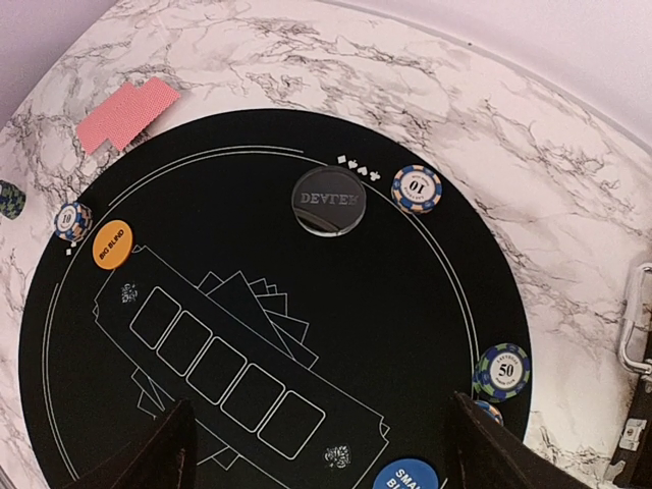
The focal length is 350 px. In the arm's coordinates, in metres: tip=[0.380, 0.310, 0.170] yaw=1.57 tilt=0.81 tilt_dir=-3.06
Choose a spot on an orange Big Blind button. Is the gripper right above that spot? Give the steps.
Orange Big Blind button: pixel (114, 239)
Where the gripper would land: (338, 389)
Gap right in the image ~ -0.206 m
Gap up in the image ~ 0.124 m
Image right, in the arm's axes = (cos(yaw), sin(yaw)) = (cos(1.57), sin(1.57)) = (0.001, 1.000)
Image up, in the arm's axes = (-sin(yaw), cos(yaw)) = (-1.000, 0.001)
Move = gap right * image right + gap up * image up = -0.206 * (0.001, 1.000) + 0.124 * (-1.000, 0.001) = (-0.124, -0.206) m
New position = tip + move = (0.380, 0.310) + (-0.124, -0.206) = (0.256, 0.104) m
Distance to move = sqrt((-0.124)**2 + (-0.206)**2) = 0.240 m
Lined up (within 0.02 m)? 0.240 >= 0.02, so no
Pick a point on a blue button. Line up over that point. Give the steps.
Blue button: pixel (405, 473)
Where the gripper would land: (338, 389)
Gap right in the image ~ 0.047 m
Gap up in the image ~ -0.067 m
Image right, in the arm's axes = (cos(yaw), sin(yaw)) = (cos(1.57), sin(1.57)) = (0.001, 1.000)
Image up, in the arm's axes = (-sin(yaw), cos(yaw)) = (-1.000, 0.001)
Move = gap right * image right + gap up * image up = 0.047 * (0.001, 1.000) + (-0.067) * (-1.000, 0.001) = (0.067, 0.047) m
New position = tip + move = (0.380, 0.310) + (0.067, 0.047) = (0.447, 0.357) m
Distance to move = sqrt(0.067**2 + 0.047**2) = 0.082 m
Lined up to begin with (within 0.02 m)? 0.082 >= 0.02, so no
